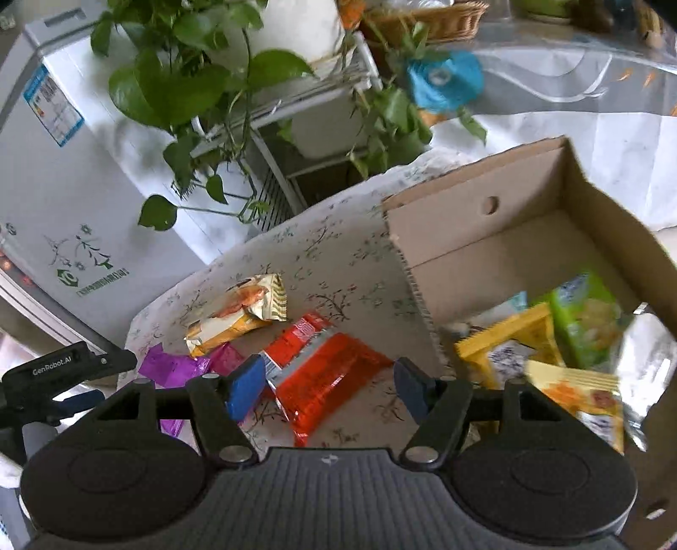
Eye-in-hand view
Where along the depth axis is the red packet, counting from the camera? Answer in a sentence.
The red packet sits about 22.5 centimetres away.
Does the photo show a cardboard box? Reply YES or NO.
YES
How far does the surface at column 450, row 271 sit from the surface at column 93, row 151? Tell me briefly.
Close to 41.1 centimetres.
